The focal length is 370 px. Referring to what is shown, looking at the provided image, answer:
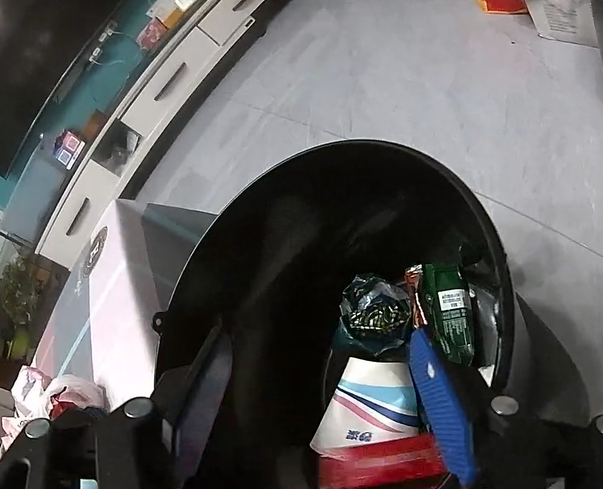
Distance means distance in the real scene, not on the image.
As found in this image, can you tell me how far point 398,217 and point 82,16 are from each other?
2085 mm

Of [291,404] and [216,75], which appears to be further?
[216,75]

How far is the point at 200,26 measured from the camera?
1.600 meters

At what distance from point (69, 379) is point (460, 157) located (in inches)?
28.33

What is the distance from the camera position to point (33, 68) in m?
1.433

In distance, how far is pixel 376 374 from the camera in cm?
27.2

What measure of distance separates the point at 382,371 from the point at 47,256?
201.6cm

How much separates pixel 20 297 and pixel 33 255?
291 mm

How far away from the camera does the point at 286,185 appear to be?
246 mm

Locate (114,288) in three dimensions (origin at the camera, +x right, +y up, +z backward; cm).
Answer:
(-20.8, -4.9, -37.7)

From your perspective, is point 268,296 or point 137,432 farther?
point 268,296

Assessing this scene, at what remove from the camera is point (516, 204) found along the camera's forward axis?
0.554m

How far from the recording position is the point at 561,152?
0.523 metres

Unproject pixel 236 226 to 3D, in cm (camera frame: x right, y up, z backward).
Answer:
(-4.6, 1.3, -26.3)

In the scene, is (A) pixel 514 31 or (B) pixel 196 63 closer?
(A) pixel 514 31

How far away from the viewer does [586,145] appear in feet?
1.613

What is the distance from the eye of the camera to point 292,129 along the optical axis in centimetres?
111.6

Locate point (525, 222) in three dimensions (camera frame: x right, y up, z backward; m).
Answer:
(0.365, 0.036, -0.532)

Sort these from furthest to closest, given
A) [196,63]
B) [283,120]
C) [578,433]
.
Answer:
[196,63], [283,120], [578,433]

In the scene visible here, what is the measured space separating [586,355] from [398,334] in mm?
334

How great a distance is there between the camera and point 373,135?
86.2 cm

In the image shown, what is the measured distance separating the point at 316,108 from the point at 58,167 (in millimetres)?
1419

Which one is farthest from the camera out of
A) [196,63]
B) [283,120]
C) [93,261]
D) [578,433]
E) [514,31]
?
[196,63]
